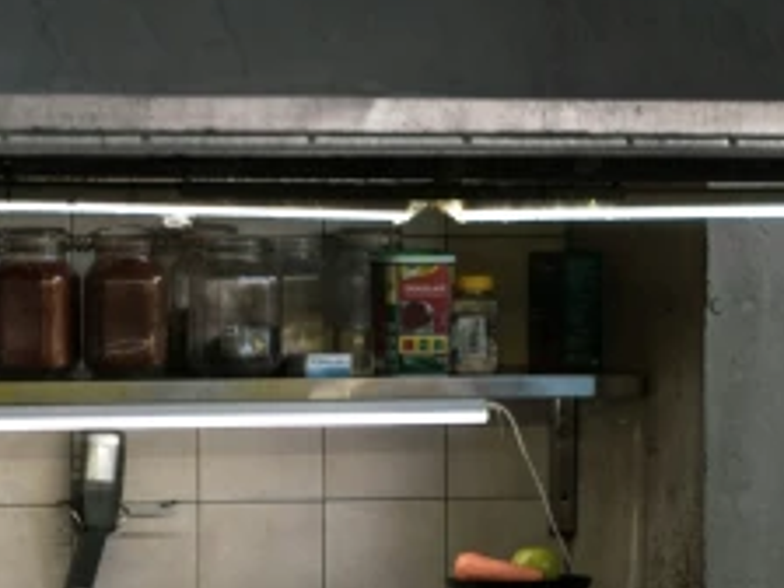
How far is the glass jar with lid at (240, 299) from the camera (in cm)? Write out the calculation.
Opposite edges: (234, 236), (234, 376)
Actual size: about 24.7 cm
Size in pixels = 376 - 236 = 140 px
Focal length: about 3410 px
Depth = focal length * actual size / size in pixels = 3410 * 24.7 / 140 = 601.6 cm
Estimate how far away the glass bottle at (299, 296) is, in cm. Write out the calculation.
Opposite edges: (297, 235), (301, 371)
Actual size: about 25.4 cm
Size in pixels = sqrt((301 - 297)^2 + (371 - 235)^2) = 136 px
Depth = focal length * actual size / size in pixels = 3410 * 25.4 / 136 = 636.9 cm
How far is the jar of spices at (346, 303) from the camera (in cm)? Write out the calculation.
Opposite edges: (355, 235), (355, 372)
Actual size: about 25.0 cm
Size in pixels = 372 - 235 = 137 px
Depth = focal length * actual size / size in pixels = 3410 * 25.0 / 137 = 622.3 cm
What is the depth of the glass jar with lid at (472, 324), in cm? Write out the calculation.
Opposite edges: (475, 272), (474, 375)
Actual size: about 18.8 cm
Size in pixels = sqrt((475 - 474)^2 + (375 - 272)^2) = 103 px
Depth = focal length * actual size / size in pixels = 3410 * 18.8 / 103 = 622.4 cm
